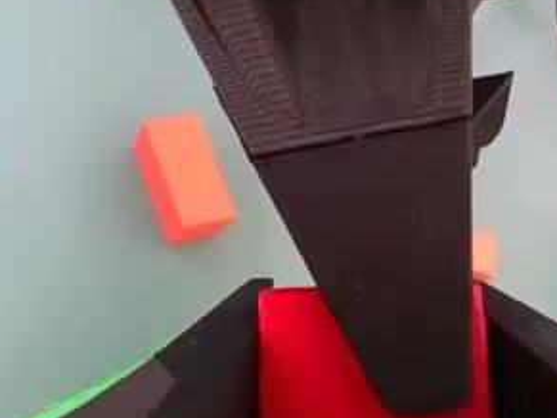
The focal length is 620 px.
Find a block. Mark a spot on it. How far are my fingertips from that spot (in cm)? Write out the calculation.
Where the fingertips would meet: pixel (366, 316), depth: about 11.0 cm
Block: pixel (178, 162), depth: about 31.3 cm
Ahead = object depth - fingertip depth = 31.3 - 11.0 = 20.3 cm
Right of the fingertips: about -7.6 cm
Down from the fingertips: about -4.2 cm
Total distance = sqrt(ahead^2 + right^2 + down^2) = sqrt(20.3^2 + (-7.6)^2 + (-4.2)^2) = 22.1 cm
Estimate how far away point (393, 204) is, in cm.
7.5
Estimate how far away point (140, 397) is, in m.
0.067
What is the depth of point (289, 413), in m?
0.085
